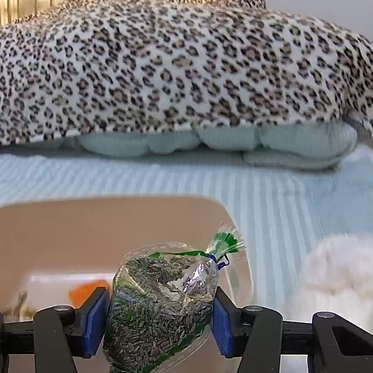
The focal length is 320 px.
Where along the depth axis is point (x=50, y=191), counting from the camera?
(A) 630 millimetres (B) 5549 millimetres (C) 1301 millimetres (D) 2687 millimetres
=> A
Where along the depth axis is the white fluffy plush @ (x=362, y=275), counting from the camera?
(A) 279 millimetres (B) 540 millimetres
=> A
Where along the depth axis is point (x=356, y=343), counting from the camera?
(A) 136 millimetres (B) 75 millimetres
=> B
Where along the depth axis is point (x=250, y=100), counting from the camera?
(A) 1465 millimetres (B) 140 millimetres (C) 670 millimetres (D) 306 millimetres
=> C
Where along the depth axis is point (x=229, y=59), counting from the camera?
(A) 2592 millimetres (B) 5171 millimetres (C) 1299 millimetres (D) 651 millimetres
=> D
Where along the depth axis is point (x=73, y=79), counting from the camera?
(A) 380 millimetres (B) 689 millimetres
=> B
